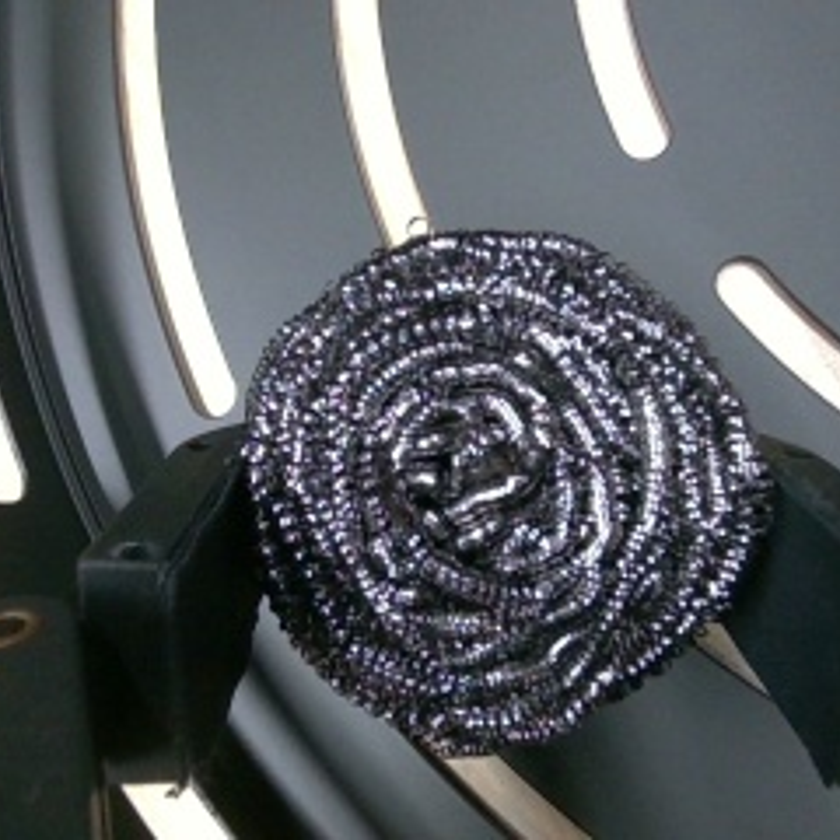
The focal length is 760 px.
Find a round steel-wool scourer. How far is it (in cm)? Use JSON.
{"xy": [509, 474], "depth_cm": 6.6}
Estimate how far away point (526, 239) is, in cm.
7.3
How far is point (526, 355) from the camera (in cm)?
6.9
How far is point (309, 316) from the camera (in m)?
0.073
